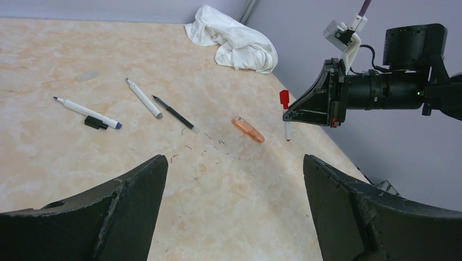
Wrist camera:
Q: Sweeping sideways from the photo's centre, which direction gets you to the edge without ever passing the black cap at x=93, y=122, right or left?
A: right
Q: To push the black cap at x=93, y=122 away from the gripper, which side of it should your hand go on, left or right, as seen from the camera?
A: right
